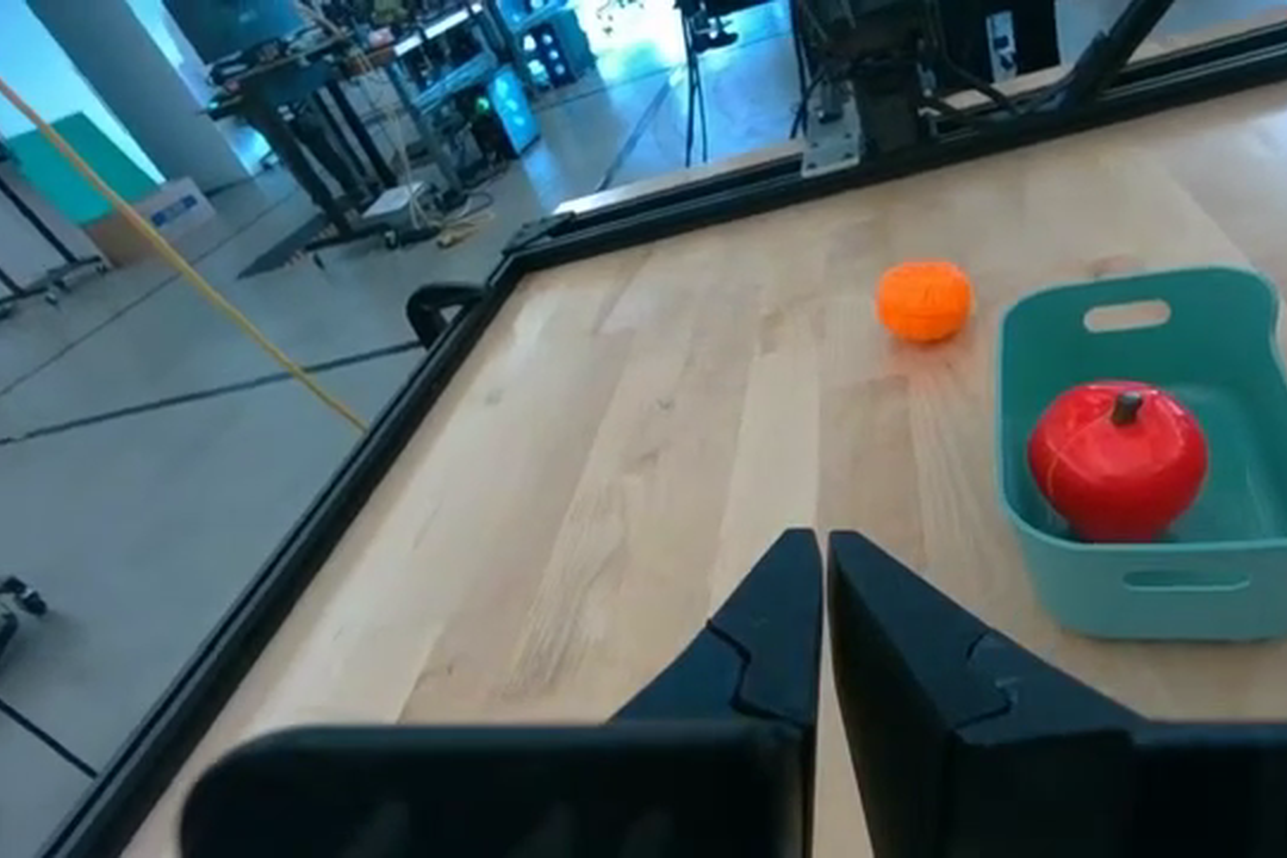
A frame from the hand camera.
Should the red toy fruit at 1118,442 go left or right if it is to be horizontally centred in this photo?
left
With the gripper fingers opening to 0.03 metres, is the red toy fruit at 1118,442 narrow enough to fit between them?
no
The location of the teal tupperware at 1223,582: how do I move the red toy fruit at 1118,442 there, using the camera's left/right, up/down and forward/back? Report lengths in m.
right: 0.015 metres, down: 0.041 metres, back: 0.034 metres
